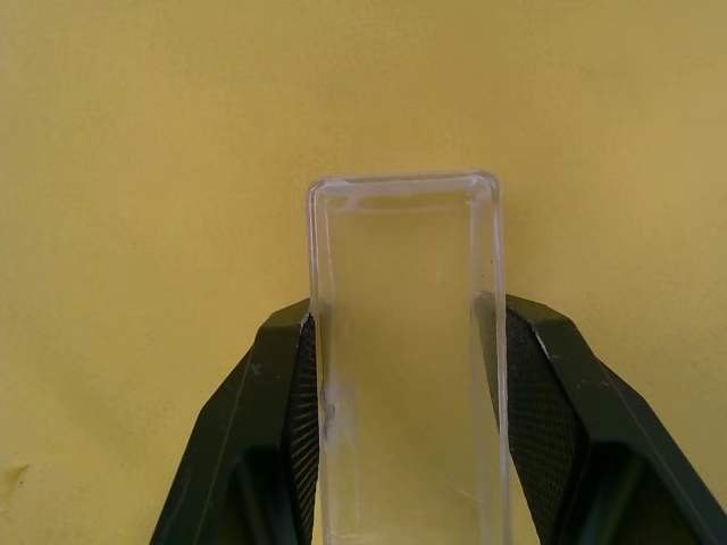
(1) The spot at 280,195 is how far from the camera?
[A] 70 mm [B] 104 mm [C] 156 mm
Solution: B
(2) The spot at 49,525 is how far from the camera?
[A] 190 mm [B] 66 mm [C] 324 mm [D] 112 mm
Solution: D
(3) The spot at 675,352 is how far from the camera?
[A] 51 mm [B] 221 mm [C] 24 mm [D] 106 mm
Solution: D
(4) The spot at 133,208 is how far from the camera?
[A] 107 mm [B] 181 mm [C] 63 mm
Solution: A
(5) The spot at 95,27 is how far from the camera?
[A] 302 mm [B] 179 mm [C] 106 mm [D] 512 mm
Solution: C
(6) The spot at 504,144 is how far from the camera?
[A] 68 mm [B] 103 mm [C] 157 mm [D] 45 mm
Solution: B
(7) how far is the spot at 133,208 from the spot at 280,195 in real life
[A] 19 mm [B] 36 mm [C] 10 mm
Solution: B
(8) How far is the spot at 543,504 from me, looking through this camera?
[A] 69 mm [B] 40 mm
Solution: A
